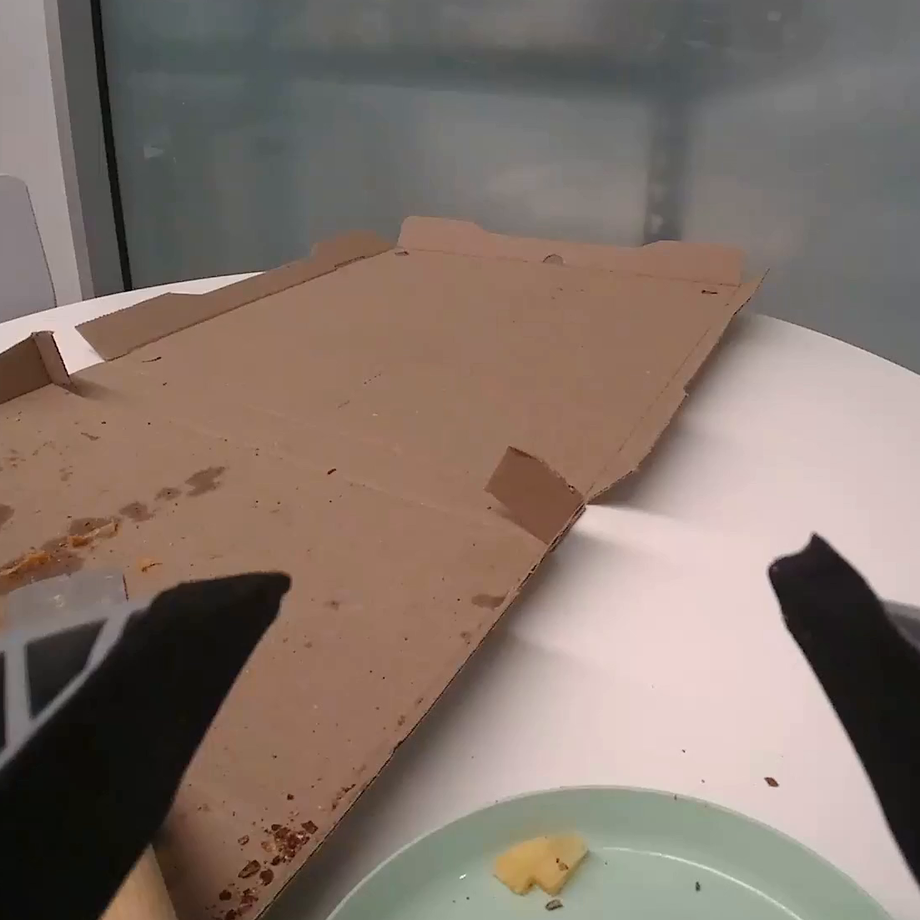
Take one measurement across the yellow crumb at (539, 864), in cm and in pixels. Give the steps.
True span ≈ 2.8 cm
Edges: (494, 864), (580, 864)
Span in pixels = 580 − 494 = 86 px
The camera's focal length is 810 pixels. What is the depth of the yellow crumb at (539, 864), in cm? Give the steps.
Distance from the camera = focal length × true span / span in pixels = 810 × 2.8 / 86 = 26.4 cm
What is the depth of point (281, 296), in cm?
77.6
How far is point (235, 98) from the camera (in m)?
1.141
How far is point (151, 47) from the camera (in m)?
1.169
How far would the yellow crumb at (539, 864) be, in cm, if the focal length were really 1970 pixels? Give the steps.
Distance from the camera = focal length × true span / span in pixels = 1970 × 2.8 / 86 = 64.1 cm
